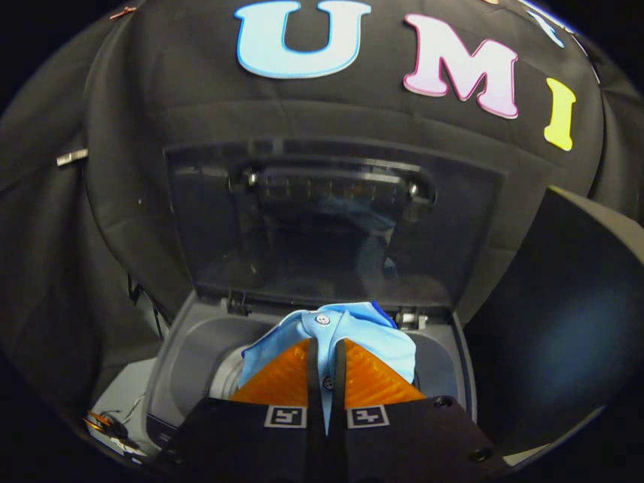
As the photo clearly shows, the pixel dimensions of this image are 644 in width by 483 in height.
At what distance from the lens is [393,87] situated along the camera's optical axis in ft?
1.462

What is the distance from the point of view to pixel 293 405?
71 mm

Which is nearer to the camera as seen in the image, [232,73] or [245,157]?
[245,157]

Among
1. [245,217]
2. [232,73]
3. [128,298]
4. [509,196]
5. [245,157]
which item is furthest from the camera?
[128,298]

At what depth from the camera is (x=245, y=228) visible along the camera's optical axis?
0.258m

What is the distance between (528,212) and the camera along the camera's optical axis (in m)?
0.612

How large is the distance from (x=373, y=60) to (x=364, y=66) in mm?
30

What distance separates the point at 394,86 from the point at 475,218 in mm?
437

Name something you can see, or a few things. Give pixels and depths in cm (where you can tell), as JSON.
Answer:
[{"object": "grey top-loading washing machine", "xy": [181, 352]}, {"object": "light blue garment", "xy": [343, 329]}, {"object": "dark see-through lid", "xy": [331, 218]}, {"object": "handle bar", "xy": [331, 184], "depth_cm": 22.3}]

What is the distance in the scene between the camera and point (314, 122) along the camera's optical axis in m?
0.495

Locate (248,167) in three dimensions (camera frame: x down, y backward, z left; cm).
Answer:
(-8.1, -21.9, 7.1)

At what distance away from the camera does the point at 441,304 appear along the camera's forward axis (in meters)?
0.287

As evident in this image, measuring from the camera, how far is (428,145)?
1.726 feet

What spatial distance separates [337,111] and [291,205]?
0.387 metres

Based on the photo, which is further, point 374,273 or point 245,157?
point 374,273

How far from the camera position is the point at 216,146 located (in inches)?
8.12

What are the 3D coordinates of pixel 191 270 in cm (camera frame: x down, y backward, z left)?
(4.4, -29.7, 17.5)

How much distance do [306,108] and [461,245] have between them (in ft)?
1.497
